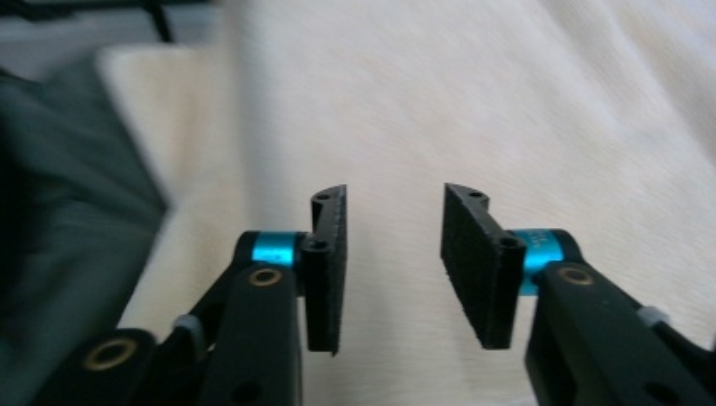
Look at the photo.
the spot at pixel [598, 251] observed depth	16.6cm
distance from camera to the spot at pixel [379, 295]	15.0cm
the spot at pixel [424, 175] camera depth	18.1cm
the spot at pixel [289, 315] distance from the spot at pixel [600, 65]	25.7cm
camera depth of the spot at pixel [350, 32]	23.1cm
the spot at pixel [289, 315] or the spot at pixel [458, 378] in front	the spot at pixel [289, 315]
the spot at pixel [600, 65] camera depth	22.9cm
